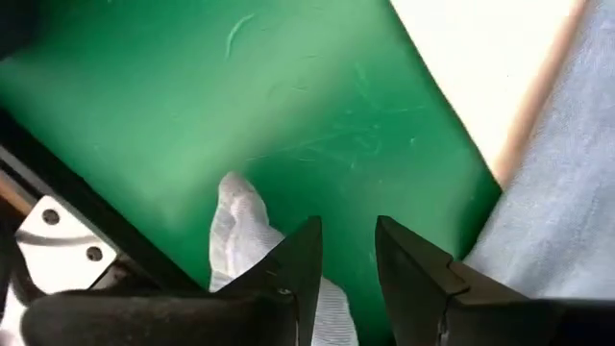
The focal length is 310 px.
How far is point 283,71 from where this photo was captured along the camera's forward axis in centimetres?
15.1

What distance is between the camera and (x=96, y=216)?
175 mm

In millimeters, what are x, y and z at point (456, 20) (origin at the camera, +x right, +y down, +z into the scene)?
(64, -68, 134)

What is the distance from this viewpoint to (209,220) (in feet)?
0.596

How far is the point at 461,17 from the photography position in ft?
0.438

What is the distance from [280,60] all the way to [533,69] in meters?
0.114

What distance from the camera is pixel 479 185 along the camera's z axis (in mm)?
157

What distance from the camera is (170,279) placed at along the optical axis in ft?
0.609

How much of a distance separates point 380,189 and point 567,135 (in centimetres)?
8.8

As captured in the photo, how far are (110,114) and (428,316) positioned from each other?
18.0 cm

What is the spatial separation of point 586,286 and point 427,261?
0.481ft

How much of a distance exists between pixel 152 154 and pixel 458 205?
0.168 metres

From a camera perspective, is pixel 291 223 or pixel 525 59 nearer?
pixel 525 59

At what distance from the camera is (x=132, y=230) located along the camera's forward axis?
0.186 meters

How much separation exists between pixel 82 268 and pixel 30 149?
0.073 m

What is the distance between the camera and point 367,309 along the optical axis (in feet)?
0.619

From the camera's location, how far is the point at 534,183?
14.7cm

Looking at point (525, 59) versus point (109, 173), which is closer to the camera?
point (525, 59)

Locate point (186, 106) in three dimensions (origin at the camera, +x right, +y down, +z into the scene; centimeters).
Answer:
(-6.4, -3.7, 16.2)

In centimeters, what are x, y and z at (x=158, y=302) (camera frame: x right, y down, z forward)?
(-1.7, 1.4, 3.5)
